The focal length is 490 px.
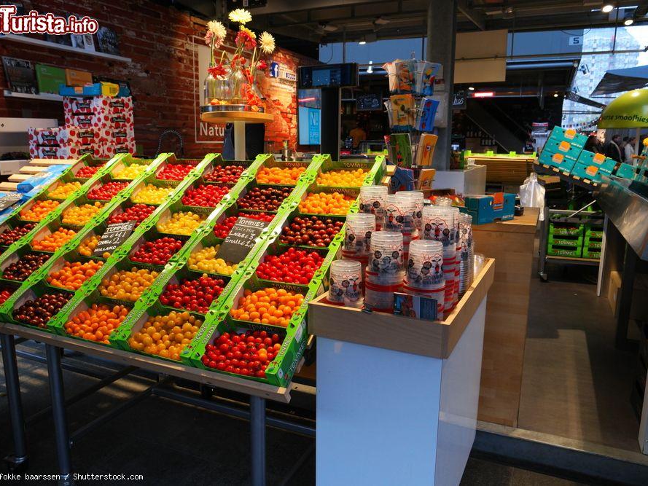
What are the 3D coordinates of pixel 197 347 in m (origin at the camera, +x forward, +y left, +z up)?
(1.98, 0.51, -0.42)

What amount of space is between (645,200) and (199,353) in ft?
8.57

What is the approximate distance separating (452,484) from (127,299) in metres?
1.70

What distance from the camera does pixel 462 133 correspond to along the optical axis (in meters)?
18.6

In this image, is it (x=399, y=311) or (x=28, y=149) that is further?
(x=28, y=149)

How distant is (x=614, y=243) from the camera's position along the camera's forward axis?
5077mm

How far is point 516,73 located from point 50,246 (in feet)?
49.8

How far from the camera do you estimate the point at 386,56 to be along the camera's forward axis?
1245 centimetres

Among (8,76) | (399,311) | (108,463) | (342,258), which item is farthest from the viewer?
(8,76)

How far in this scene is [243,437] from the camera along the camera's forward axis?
3030 millimetres

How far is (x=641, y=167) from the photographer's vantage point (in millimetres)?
3801

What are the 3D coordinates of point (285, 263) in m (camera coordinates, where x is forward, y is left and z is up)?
(2.37, 0.19, -0.10)

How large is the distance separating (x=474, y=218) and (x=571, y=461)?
1.40 meters

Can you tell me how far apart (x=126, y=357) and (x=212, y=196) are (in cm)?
117

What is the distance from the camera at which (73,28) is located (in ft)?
18.7

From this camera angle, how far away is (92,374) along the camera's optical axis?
323cm

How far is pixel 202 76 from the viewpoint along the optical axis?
789 cm

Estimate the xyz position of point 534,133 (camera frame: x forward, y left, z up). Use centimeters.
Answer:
(1804, -761, 395)

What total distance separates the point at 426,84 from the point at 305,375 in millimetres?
2037

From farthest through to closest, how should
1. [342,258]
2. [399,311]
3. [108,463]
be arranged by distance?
[108,463]
[342,258]
[399,311]

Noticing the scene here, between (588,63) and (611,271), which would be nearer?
(611,271)

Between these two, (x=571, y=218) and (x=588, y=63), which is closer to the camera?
(x=571, y=218)

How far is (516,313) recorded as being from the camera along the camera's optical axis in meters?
2.84
